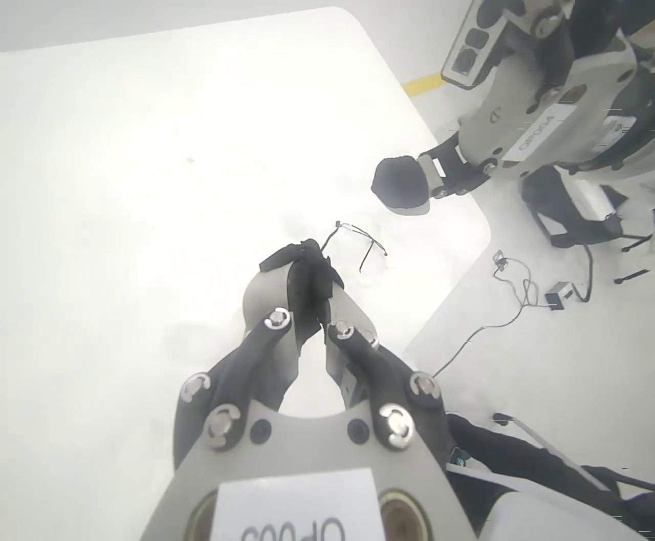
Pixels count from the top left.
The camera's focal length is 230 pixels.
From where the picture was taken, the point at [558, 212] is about 1.7 meters away.
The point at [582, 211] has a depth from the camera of 1.6 meters.
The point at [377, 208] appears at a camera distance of 0.4 meters.
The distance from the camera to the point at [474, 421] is 1.2 meters.
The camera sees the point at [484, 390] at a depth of 1.3 meters.
